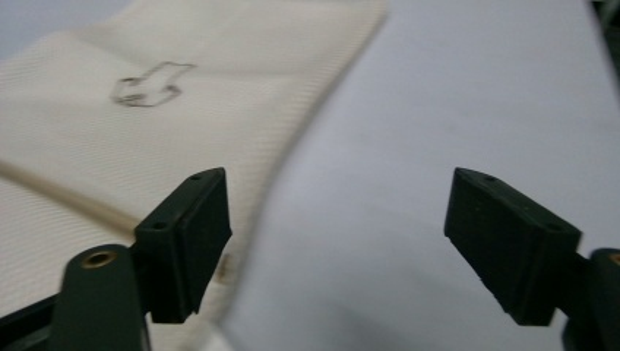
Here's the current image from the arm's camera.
- Estimate depth: the pouch at pixel (x=146, y=116).
a: 23 centimeters b: 152 centimeters c: 81 centimeters d: 43 centimeters
- a: 23 centimeters
- Point (x=351, y=208) — depth?
a: 35 centimeters b: 17 centimeters
- b: 17 centimeters
- Quick one: depth of point (x=265, y=228)?
a: 8 centimeters b: 17 centimeters
- b: 17 centimeters
- As seen in the photo, which lies farther from the camera: point (x=401, y=206) or point (x=484, y=217)?
a: point (x=484, y=217) b: point (x=401, y=206)
- b: point (x=401, y=206)
- Find the distance between point (x=525, y=89) and the camera.
a: 22 centimeters b: 12 centimeters
- a: 22 centimeters
- What's the z-distance of point (x=429, y=282) from the camera?
a: 29 centimeters b: 7 centimeters c: 61 centimeters d: 14 centimeters
- d: 14 centimeters
- How much distance separates the camera from point (x=258, y=275)?
a: 15 centimeters b: 28 centimeters c: 54 centimeters
- a: 15 centimeters
